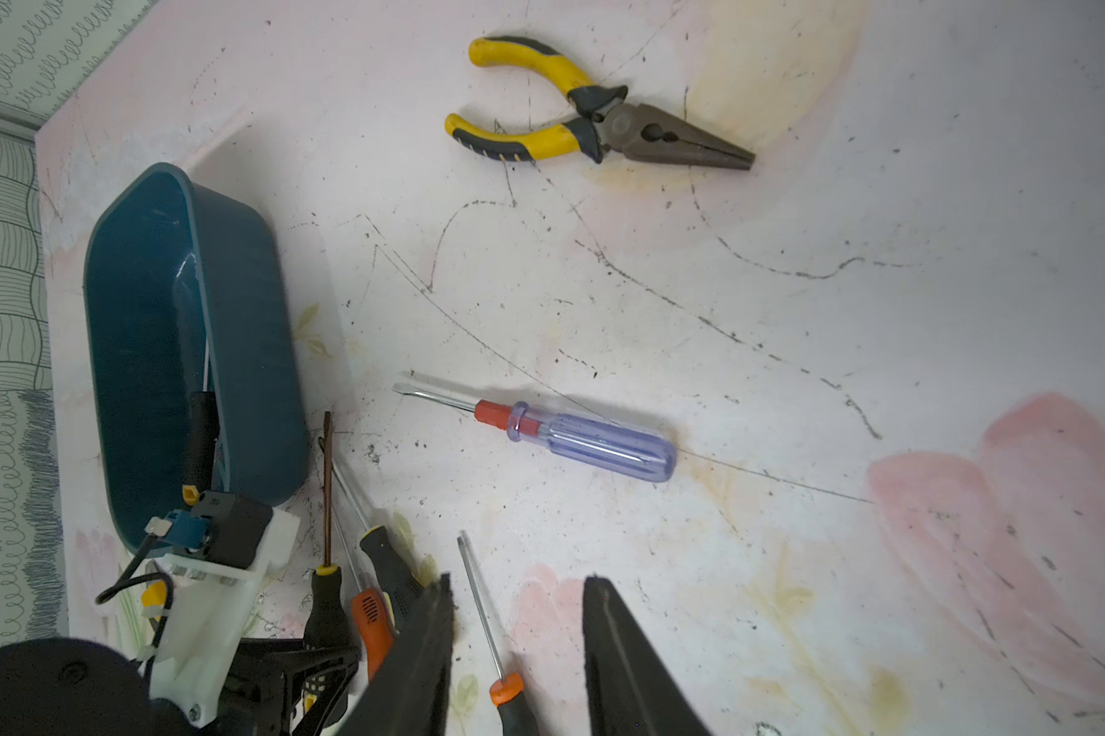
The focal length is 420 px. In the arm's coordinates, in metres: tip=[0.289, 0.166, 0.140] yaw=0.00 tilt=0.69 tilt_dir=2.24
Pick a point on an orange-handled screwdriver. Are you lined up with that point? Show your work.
Orange-handled screwdriver: pixel (371, 617)
Where the gripper would land, going straight down: (631, 489)
Gap right in the picture ≈ -0.162 m
Gap up in the picture ≈ -0.092 m
Picture right, in the arm's axes = (cos(yaw), sin(yaw)) = (cos(0.00), sin(0.00)) = (1.000, 0.000)
Picture up, in the arm's axes = (-sin(yaw), cos(yaw)) = (0.000, 1.000)
Move = gap right × picture right + gap up × picture up = -0.162 × (1.000, 0.000) + (-0.092) × (0.000, 1.000) = (-0.162, -0.092) m
New position = tip + move = (0.289, 0.166) + (-0.162, -0.092) = (0.127, 0.074) m
Length of the move = √((-0.162)² + (-0.092)²) = 0.186 m
Lined up (within 0.02 m)? 0.186 ≥ 0.02, so no
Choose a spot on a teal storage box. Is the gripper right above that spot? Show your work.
Teal storage box: pixel (180, 274)
Where the gripper would land, going straight down: (631, 489)
Gap right in the picture ≈ -0.398 m
Gap up in the picture ≈ 0.140 m
Picture right, in the arm's axes = (cos(yaw), sin(yaw)) = (cos(0.00), sin(0.00)) = (1.000, 0.000)
Picture up, in the arm's axes = (-sin(yaw), cos(yaw)) = (0.000, 1.000)
Move = gap right × picture right + gap up × picture up = -0.398 × (1.000, 0.000) + 0.140 × (0.000, 1.000) = (-0.398, 0.140) m
New position = tip + move = (0.289, 0.166) + (-0.398, 0.140) = (-0.109, 0.306) m
Length of the move = √((-0.398)² + 0.140²) = 0.422 m
Lined up (within 0.02 m)? 0.422 ≥ 0.02, so no
